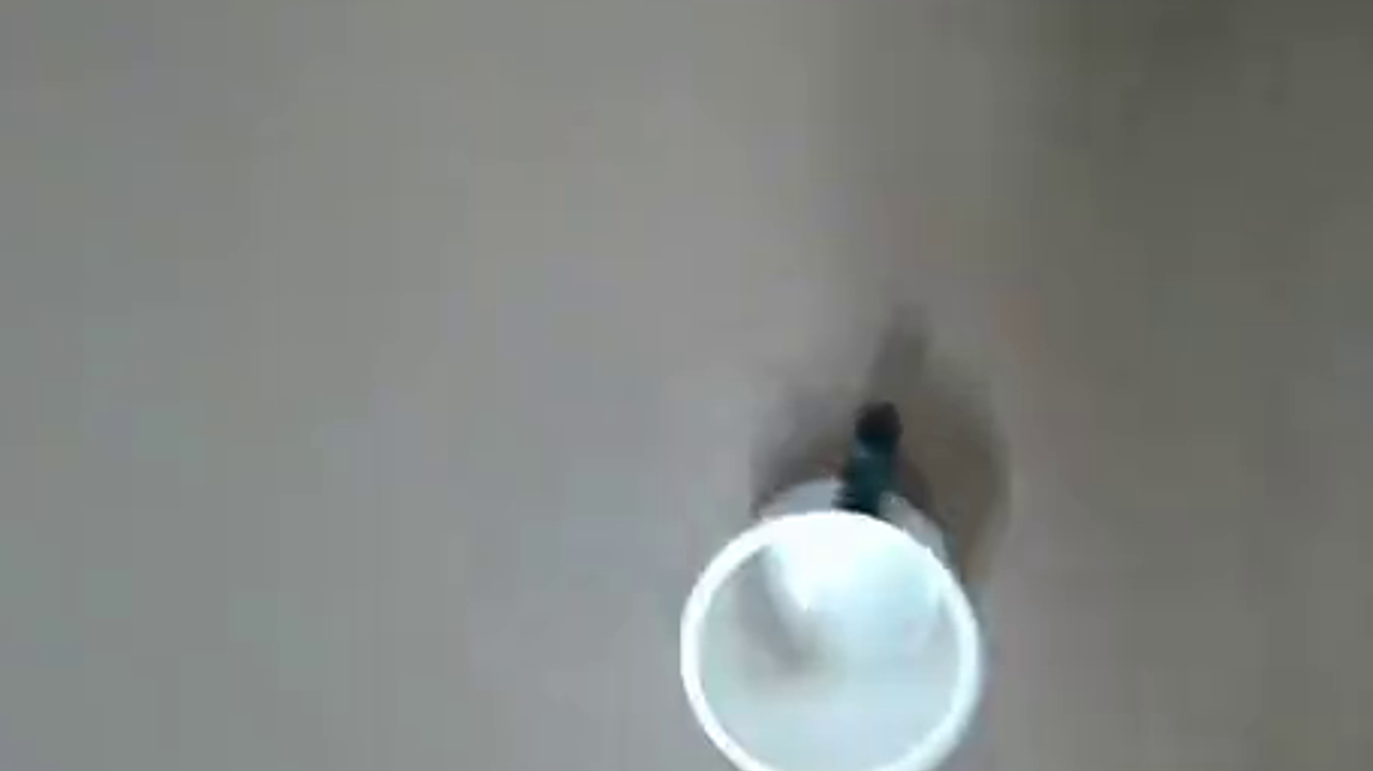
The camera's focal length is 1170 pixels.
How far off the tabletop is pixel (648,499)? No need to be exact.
Measured up from the tabletop, pixel (648,499) is at 0 mm.

